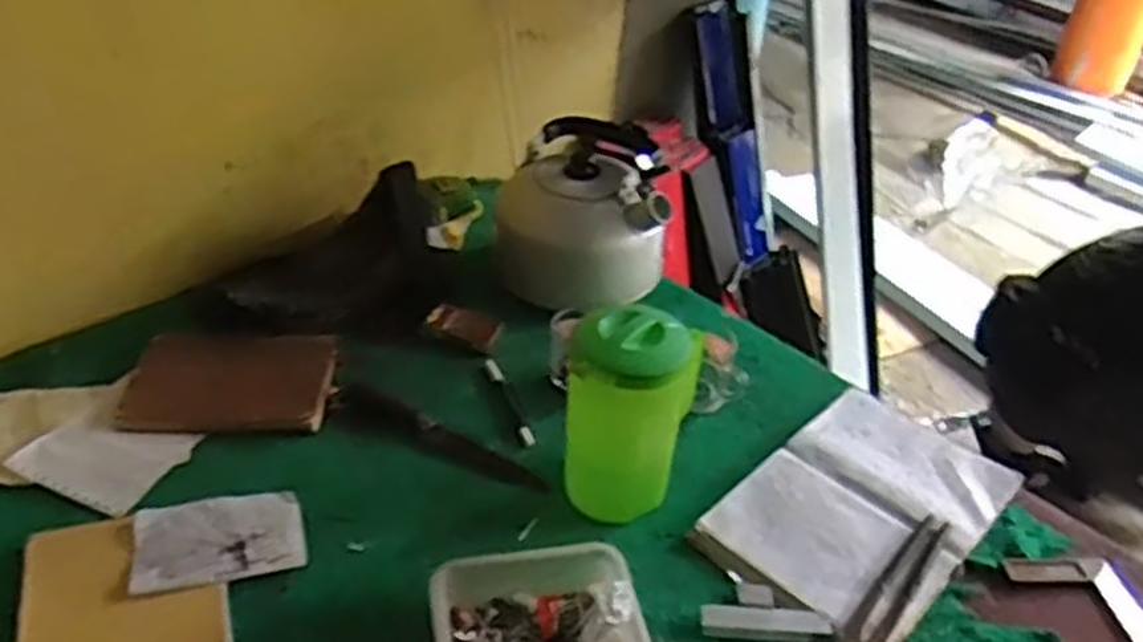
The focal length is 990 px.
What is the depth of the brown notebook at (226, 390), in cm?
107.1
